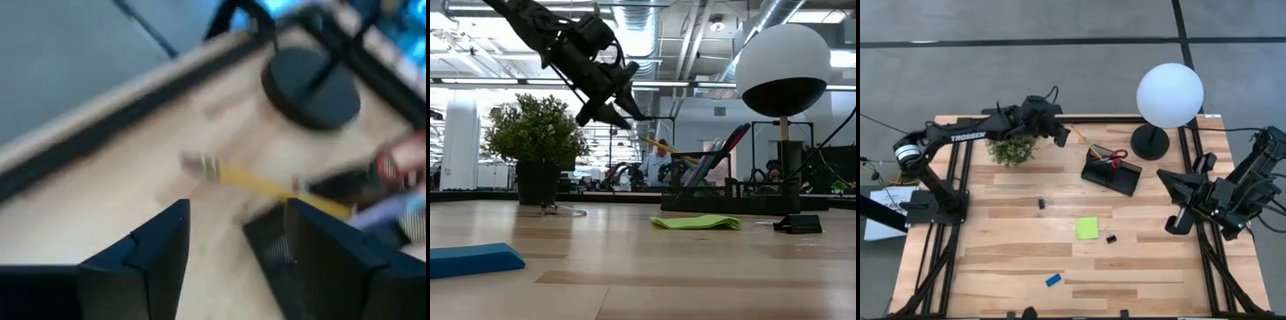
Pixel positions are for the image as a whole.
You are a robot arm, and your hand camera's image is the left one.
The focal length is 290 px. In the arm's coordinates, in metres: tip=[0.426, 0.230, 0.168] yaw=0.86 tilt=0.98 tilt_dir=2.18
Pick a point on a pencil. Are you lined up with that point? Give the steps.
Pencil: at (261, 181)
Going straight down, the gripper lands at: (156, 288)
Offset right in the image ~ 0.101 m
Offset up in the image ~ 0.114 m
Image right, in the arm's axes = (cos(yaw), sin(yaw)) = (cos(0.86), sin(0.86)) = (0.652, 0.758)
Image up, in the arm's axes = (-sin(yaw), cos(yaw)) = (-0.758, 0.652)
Move = offset right * image right + offset up * image up = 0.101 * (0.652, 0.758) + 0.114 * (-0.758, 0.652) = (-0.021, 0.151) m
New position = tip + move = (0.426, 0.230) + (-0.021, 0.151) = (0.405, 0.381) m
Distance to move = sqrt((-0.021)**2 + 0.151**2) = 0.152 m
Lined up (within 0.02 m)? 0.152 >= 0.02, so no
